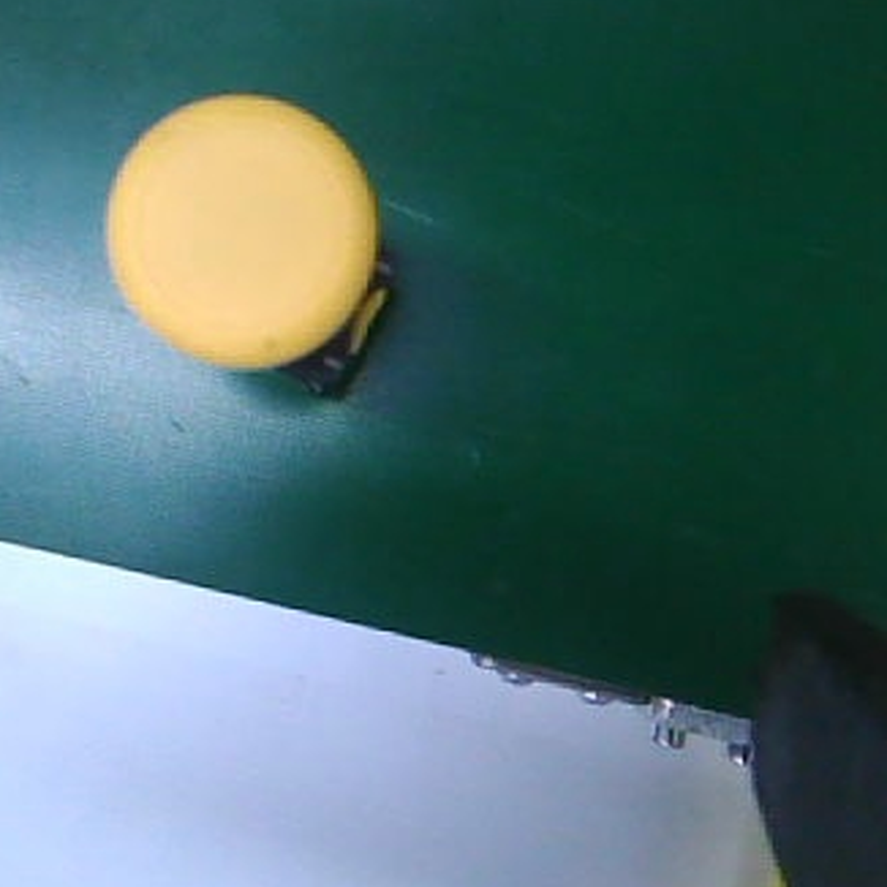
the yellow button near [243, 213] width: 3.7 cm
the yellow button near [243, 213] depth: 18.0 cm
